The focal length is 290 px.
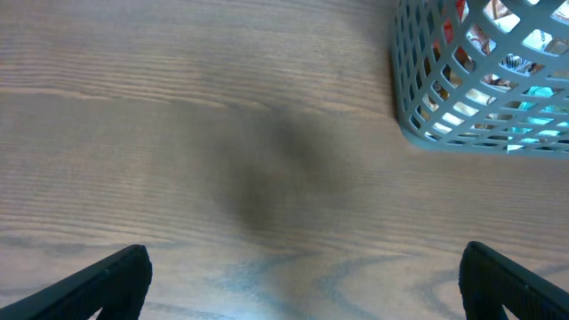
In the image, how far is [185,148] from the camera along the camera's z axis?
1.214 ft

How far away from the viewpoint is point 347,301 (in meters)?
0.312

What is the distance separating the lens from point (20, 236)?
0.322m

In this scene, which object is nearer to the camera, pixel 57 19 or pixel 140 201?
pixel 140 201

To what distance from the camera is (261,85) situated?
41.2 centimetres

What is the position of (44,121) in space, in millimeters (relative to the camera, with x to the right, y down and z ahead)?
(-320, -51, 376)

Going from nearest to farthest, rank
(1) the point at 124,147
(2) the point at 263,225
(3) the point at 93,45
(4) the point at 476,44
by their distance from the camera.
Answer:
1. (4) the point at 476,44
2. (2) the point at 263,225
3. (1) the point at 124,147
4. (3) the point at 93,45

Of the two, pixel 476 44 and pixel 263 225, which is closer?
pixel 476 44

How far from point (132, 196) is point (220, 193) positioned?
106mm

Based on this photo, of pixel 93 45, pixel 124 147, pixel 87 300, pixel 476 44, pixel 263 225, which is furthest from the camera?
pixel 93 45

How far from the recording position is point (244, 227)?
337 mm

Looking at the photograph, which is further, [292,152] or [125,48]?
[125,48]

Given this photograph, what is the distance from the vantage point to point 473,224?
13.78 inches

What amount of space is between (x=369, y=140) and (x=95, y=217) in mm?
350

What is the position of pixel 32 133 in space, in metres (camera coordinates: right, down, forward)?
(-0.328, -0.034, 0.369)

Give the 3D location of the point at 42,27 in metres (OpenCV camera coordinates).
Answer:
(-0.371, -0.202, 0.434)

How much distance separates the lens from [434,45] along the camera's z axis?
0.269 m

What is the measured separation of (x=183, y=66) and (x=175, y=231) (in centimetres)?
23.7

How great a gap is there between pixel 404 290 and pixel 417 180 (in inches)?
5.24

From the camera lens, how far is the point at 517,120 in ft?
0.862

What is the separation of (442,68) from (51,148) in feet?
1.495

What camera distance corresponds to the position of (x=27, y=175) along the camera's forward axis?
348mm

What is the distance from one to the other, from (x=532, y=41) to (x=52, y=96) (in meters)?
0.522
